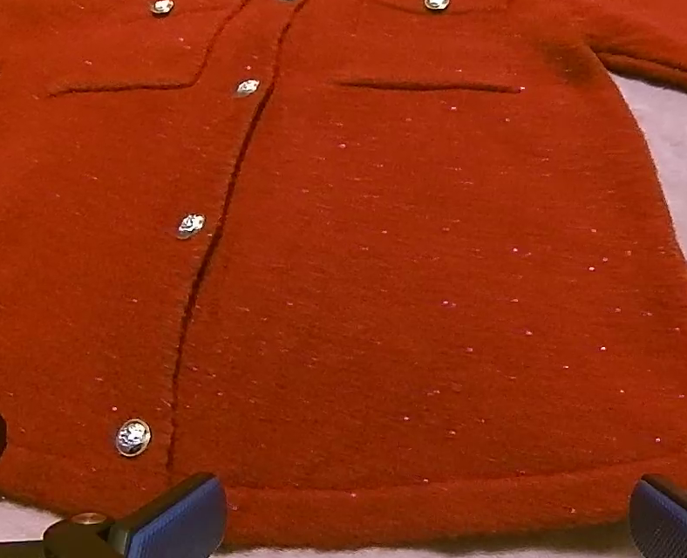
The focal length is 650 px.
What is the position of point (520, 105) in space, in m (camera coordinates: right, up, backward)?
(0.101, 0.102, -0.361)

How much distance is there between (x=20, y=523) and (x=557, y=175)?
0.319 m

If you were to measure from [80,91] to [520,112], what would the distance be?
0.289m

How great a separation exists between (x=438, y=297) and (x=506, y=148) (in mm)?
106

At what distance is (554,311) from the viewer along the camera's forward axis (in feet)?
0.902

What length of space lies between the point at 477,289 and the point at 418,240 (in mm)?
39

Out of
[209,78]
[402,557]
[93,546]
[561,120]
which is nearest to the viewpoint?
[93,546]

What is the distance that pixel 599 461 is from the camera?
232 millimetres

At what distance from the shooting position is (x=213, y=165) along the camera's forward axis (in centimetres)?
34.8

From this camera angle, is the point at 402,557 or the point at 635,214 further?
the point at 635,214

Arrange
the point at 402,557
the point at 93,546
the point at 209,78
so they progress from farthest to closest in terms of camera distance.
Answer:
the point at 209,78, the point at 402,557, the point at 93,546

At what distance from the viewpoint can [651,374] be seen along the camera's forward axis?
0.815 feet

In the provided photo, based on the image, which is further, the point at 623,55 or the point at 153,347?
the point at 623,55

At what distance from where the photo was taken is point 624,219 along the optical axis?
0.300m

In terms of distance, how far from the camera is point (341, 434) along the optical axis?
25.9 cm

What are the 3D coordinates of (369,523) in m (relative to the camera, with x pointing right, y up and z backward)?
(0.009, -0.095, -0.242)

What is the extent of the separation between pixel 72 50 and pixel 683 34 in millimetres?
446

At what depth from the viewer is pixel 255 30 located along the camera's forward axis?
1.406 ft

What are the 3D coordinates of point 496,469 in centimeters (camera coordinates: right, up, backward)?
(5.9, -7.4, -24.1)

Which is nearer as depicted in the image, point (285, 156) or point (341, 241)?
point (341, 241)

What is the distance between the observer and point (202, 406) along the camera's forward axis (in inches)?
10.63

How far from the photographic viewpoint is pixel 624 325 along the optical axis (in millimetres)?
265

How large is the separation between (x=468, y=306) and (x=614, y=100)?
6.56 inches
